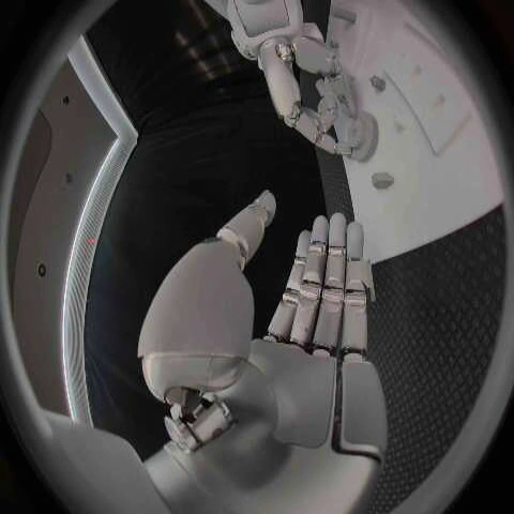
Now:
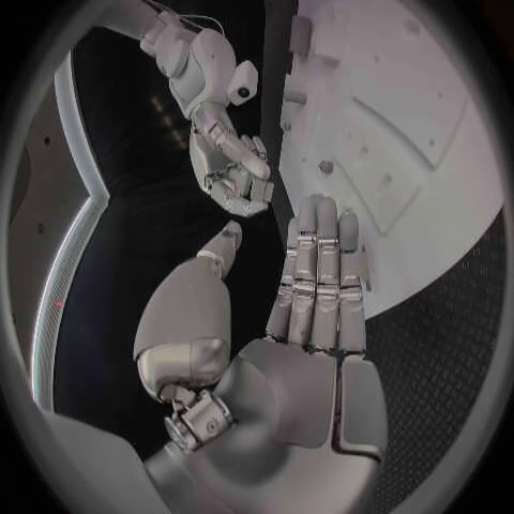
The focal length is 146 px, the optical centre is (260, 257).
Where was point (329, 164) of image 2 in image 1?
[381, 81]
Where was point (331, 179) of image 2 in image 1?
[383, 95]
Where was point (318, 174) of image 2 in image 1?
[370, 89]
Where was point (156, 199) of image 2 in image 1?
[186, 132]
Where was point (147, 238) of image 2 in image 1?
[178, 170]
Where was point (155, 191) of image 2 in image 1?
[184, 124]
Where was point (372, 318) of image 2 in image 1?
[416, 247]
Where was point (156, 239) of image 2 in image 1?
[188, 169]
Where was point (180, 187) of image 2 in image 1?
[211, 118]
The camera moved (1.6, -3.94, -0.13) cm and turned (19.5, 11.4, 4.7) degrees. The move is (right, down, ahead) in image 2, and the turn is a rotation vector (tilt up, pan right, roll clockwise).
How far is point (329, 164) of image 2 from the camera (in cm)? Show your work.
In image 1: (381, 81)
Lens distortion: too large to triangulate
Estimated depth ~ 17.4 cm
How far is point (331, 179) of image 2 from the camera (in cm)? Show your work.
In image 1: (383, 95)
Lens distortion: too large to triangulate
Estimated depth ~ 18.5 cm
